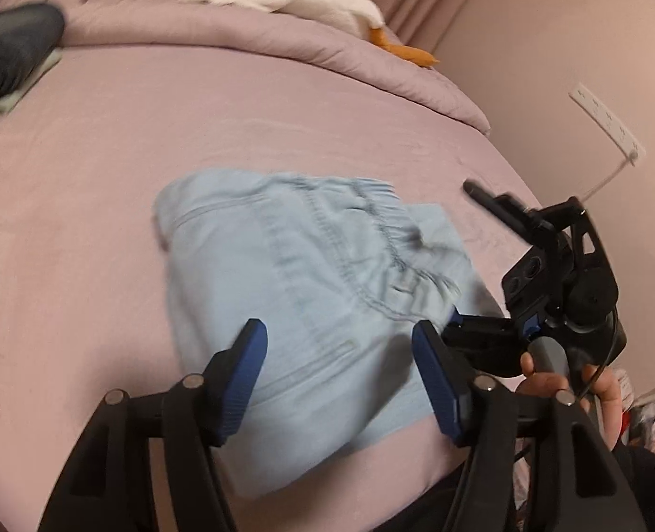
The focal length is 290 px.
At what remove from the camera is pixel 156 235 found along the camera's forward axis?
0.176m

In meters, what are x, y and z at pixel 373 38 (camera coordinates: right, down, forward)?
(0.124, -0.654, 0.634)

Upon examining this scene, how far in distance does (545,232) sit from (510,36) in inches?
59.19

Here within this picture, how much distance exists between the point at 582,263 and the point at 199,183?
9.92 inches

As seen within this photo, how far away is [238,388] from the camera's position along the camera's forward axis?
84 mm

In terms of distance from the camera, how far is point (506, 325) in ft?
0.582

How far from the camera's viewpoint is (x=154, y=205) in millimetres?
187

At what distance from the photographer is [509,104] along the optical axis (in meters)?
0.966

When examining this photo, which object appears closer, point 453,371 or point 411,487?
point 453,371

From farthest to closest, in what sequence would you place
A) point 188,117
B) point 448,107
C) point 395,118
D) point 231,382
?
point 448,107, point 395,118, point 188,117, point 231,382

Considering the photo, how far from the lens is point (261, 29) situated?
398 millimetres

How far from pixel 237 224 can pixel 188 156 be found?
119mm

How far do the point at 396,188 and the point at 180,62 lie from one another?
0.386 meters

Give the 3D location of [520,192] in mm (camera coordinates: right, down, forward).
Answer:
(496, -185, 603)

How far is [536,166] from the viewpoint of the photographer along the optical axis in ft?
3.011

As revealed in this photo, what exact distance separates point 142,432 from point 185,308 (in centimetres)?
9.3

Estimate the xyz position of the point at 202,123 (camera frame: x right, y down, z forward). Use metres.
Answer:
(-0.137, -0.150, 0.261)

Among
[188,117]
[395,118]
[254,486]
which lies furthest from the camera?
[395,118]

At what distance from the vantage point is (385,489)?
144mm

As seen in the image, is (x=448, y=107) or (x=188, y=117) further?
(x=448, y=107)

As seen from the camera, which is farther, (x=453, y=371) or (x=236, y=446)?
(x=236, y=446)

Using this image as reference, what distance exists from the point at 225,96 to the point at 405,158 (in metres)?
0.275

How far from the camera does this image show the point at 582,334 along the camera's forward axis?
0.123 meters
